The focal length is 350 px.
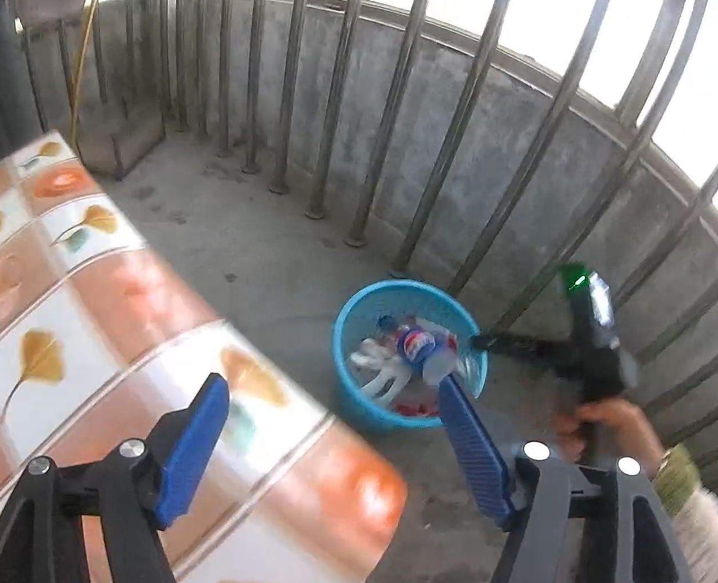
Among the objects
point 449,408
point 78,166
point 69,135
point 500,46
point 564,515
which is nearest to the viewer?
point 564,515

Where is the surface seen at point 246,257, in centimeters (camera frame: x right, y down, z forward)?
(-27.9, -8.5, 83.7)

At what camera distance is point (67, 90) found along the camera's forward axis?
0.865 metres

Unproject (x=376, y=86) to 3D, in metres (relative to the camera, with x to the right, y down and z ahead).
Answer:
(0.052, -0.496, 0.745)

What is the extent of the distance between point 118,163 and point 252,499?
1.166 metres

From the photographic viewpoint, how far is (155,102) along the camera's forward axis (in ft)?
3.226

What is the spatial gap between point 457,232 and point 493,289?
18.2cm

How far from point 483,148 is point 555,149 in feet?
0.542

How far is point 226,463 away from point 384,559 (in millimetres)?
539

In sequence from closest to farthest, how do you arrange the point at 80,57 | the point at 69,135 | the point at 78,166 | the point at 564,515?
the point at 564,515, the point at 78,166, the point at 80,57, the point at 69,135

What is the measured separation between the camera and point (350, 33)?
0.572 m

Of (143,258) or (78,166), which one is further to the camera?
(78,166)

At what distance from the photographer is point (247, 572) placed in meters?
0.117

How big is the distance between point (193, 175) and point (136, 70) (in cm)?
77.4

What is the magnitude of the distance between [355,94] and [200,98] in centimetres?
63.1

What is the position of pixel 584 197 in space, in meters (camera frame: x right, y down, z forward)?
(0.483, -0.197, 0.611)

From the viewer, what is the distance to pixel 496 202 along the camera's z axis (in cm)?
75.0

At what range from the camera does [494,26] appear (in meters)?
0.413

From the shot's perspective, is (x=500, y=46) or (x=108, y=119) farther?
(x=108, y=119)

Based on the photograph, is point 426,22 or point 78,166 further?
point 426,22

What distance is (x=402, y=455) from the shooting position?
2.054 ft

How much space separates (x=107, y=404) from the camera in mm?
148

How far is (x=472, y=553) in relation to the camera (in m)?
0.522
